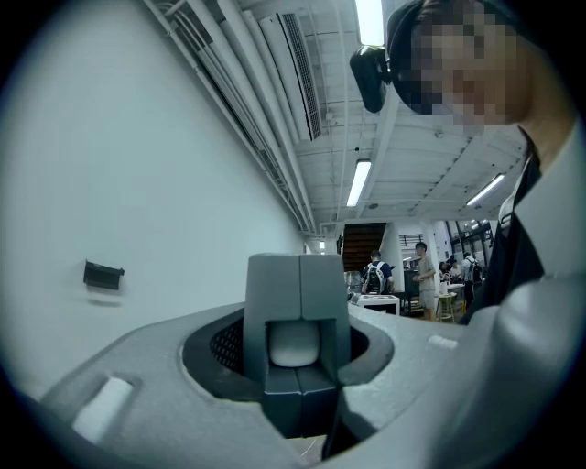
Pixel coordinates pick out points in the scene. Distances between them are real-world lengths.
How far does the spot at pixel column 319, row 247 sit from the spot at pixel column 218, row 136? 4.01 metres
What's the camera depth reading for the spot at pixel column 218, row 136? 1.04 metres
How do the spot at pixel column 275, row 201 and the spot at pixel column 223, row 172 compare, which is closer to the camera? the spot at pixel column 223, row 172
Estimate the camera's range to the spot at pixel column 319, row 247. 4.43 metres
